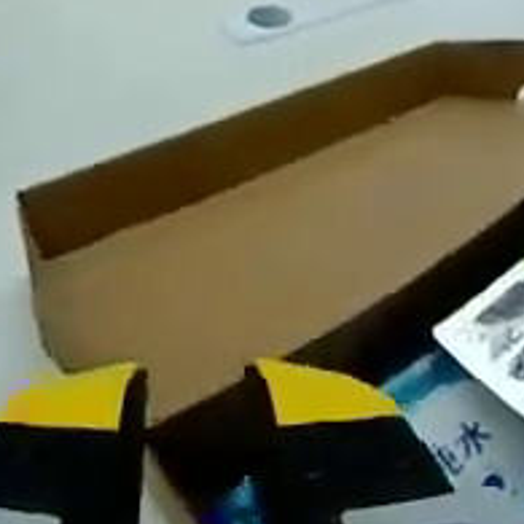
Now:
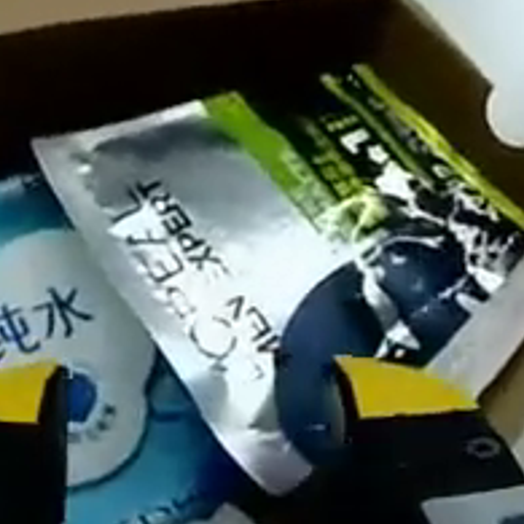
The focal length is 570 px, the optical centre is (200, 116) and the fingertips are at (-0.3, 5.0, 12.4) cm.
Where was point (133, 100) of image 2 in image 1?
[483, 272]
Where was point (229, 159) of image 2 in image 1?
out of view
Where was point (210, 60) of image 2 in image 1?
out of view
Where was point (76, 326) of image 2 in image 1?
[483, 445]
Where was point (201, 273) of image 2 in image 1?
out of view
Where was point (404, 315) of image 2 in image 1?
out of view
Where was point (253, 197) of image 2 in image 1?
out of view
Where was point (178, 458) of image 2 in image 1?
out of view
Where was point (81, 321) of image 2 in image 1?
[485, 440]
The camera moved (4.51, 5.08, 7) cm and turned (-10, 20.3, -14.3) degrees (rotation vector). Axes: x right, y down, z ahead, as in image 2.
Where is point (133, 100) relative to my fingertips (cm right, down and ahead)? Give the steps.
Match in image 1: (483, 272)
Lens distortion: too large to triangulate
Estimated depth ≈ 18.3 cm
Right of the camera = (x - centre x) · depth / focal length = (133 - 200) · 18.3 / 570 = -2.2 cm
Down from the camera = (y - centre y) · depth / focal length = (100 - 116) · 18.3 / 570 = -0.5 cm
From the fingertips = (right, down, depth) - fingertips = (-2.2, -0.5, 18.3) - (-0.3, 5.0, 12.4) = (-1.9, -5.5, 5.9) cm
If I closed now, would that point be between the fingertips? no
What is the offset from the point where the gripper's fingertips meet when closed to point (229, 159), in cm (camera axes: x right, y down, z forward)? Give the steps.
Match in image 1: out of view, so can't triangulate
Estimated depth ≈ 17.9 cm
Right of the camera = (x - centre x) · depth / focal length = (229 - 200) · 17.9 / 570 = 0.9 cm
Down from the camera = (y - centre y) · depth / focal length = (159 - 116) · 17.9 / 570 = 1.4 cm
From the fingertips = (right, down, depth) - fingertips = (0.9, 1.4, 17.9) - (-0.3, 5.0, 12.4) = (1.2, -3.6, 5.5) cm
If I closed now, would that point be between the fingertips? no
